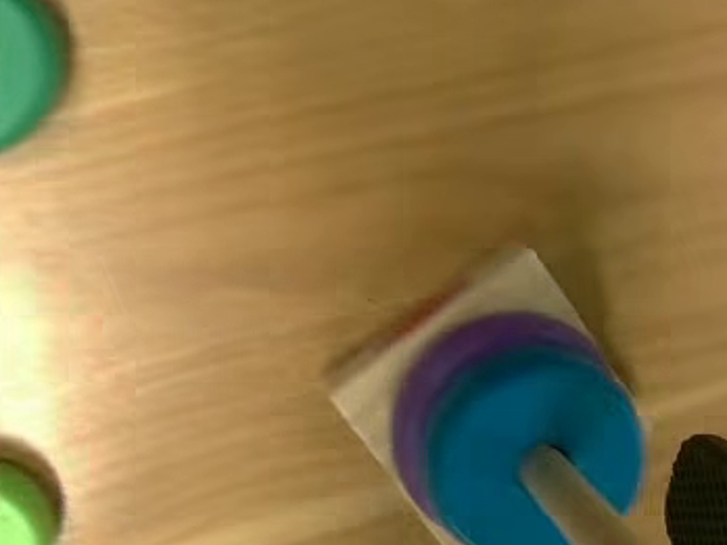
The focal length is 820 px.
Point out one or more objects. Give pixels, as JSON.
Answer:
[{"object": "purple ring", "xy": [462, 351]}]

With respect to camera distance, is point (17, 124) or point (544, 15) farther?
point (544, 15)

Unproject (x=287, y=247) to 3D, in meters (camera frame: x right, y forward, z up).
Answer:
(-0.026, 0.278, 0.009)

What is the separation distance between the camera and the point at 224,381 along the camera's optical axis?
0.284 metres

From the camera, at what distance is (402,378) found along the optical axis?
273 millimetres

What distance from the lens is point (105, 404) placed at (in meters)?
0.277

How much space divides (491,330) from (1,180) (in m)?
0.164

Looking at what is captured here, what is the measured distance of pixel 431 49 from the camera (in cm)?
27.2

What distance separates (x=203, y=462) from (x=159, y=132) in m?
0.117

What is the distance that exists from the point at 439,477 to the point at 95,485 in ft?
0.401

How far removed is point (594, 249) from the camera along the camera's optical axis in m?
0.304

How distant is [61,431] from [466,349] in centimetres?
13.9

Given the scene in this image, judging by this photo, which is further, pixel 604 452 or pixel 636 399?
pixel 636 399

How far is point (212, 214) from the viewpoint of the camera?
26.9 centimetres

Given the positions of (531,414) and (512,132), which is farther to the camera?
(512,132)

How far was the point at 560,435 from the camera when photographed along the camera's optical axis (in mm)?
249

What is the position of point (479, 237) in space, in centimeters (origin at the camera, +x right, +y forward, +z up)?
(4.0, 29.2, 1.3)

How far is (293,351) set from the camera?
0.943 feet
